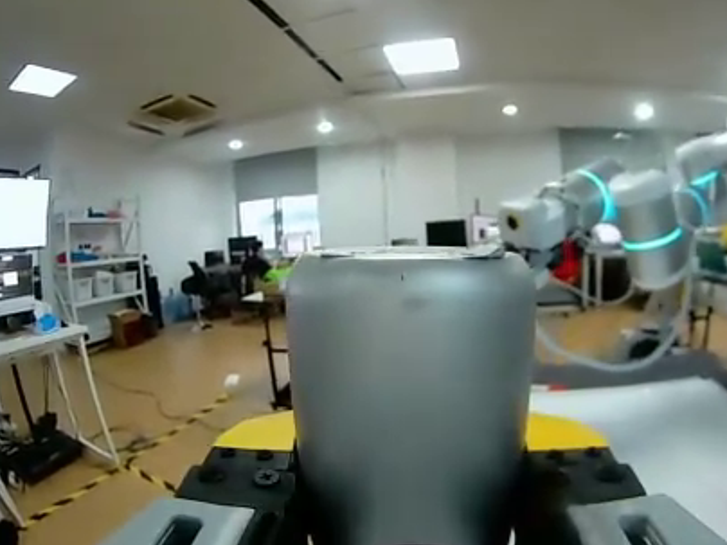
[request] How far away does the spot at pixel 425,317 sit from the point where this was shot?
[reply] Around 6.4 cm.
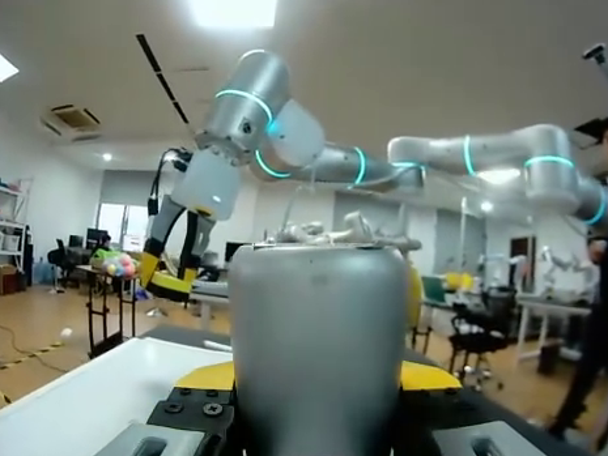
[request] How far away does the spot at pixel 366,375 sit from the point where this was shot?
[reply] Around 6.3 cm.
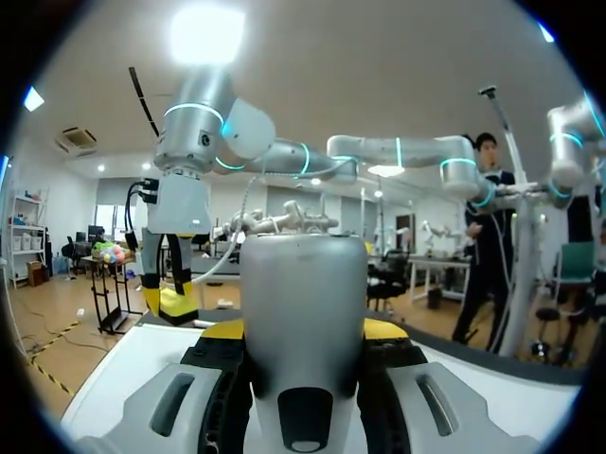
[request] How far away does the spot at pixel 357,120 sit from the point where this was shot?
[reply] Around 239.0 cm.
